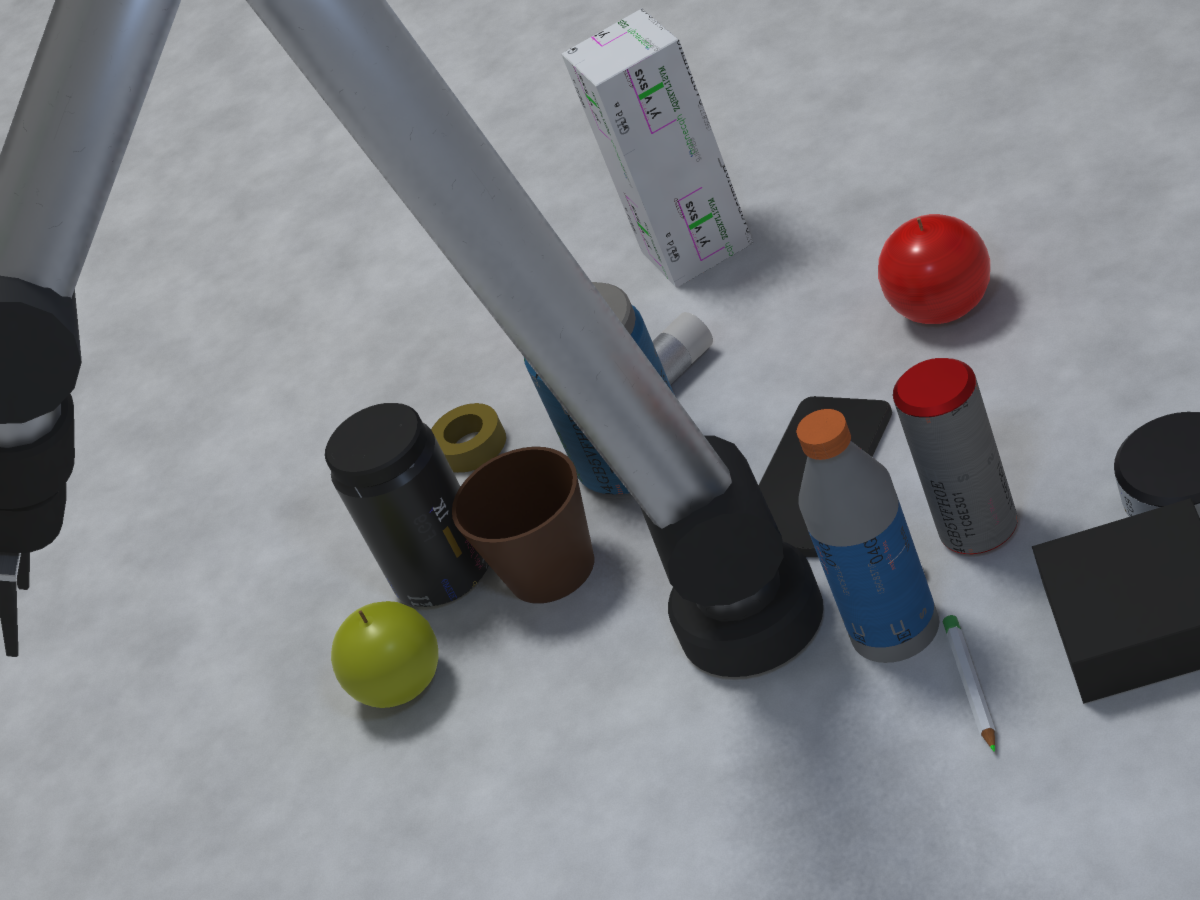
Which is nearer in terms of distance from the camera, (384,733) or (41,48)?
(41,48)

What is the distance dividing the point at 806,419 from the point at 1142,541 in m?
0.227

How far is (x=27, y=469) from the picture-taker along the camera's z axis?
49.49 inches

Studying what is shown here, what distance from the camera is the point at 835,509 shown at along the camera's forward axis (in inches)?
55.69

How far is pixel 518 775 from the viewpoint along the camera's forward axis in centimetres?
153.3

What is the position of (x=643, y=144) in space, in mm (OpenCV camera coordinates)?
(33, -230, 1772)

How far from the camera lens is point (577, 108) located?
2.091 metres

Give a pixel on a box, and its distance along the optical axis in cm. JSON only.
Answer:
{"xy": [658, 146], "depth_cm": 177.8}

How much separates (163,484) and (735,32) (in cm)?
65.1

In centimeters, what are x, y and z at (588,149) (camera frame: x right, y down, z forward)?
(-1.0, -26.0, 203.8)

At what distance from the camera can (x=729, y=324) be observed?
70.84 inches

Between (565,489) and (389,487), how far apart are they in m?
0.130

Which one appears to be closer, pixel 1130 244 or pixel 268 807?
pixel 268 807

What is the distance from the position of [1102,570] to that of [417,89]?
1.718 feet

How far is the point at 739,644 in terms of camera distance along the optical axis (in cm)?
150.7

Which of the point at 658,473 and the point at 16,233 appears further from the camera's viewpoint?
the point at 658,473

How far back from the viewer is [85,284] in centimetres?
214.8

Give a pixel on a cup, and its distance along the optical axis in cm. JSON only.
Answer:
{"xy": [520, 507], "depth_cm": 167.0}

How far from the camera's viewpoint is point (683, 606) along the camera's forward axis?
60.82 inches
